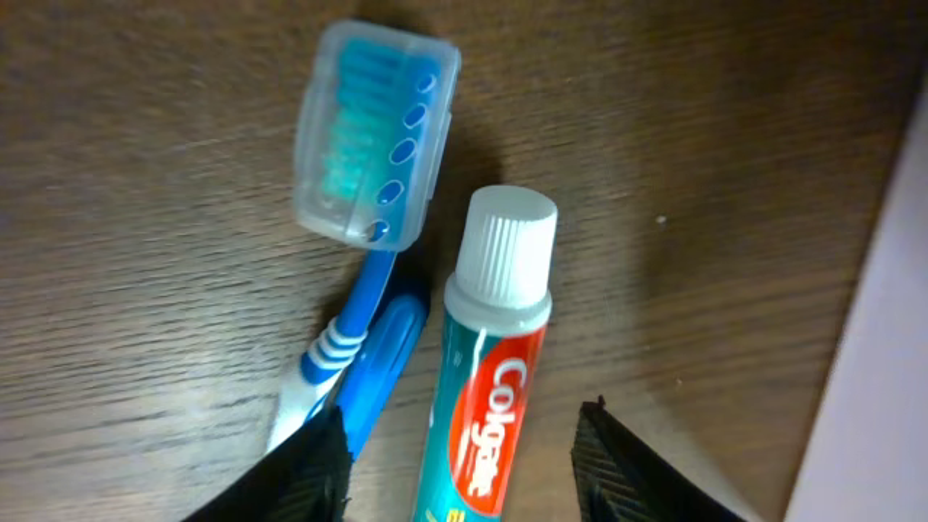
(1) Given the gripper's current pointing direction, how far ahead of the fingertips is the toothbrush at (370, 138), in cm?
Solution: 0.8
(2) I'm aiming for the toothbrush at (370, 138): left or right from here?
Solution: left
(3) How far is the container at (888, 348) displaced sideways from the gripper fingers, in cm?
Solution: 10.8 to the right
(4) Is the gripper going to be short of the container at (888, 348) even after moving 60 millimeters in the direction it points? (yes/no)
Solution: no
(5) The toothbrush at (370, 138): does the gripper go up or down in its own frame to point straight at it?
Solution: up
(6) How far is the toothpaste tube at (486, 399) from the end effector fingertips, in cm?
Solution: 0.8
